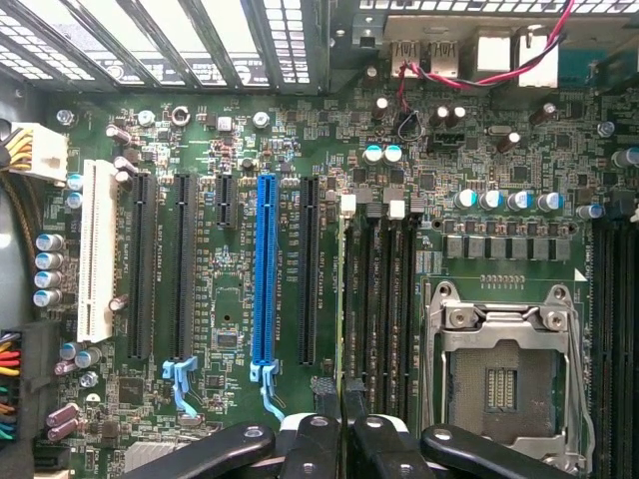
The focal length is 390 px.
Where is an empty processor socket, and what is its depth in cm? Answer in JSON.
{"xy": [499, 383], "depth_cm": 18.9}
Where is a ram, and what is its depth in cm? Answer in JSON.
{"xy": [344, 300], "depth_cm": 19.2}
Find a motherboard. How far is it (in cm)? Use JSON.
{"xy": [231, 330], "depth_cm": 19.5}
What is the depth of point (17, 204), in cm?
18.7
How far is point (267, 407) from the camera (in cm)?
18.0
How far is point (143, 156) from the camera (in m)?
0.198
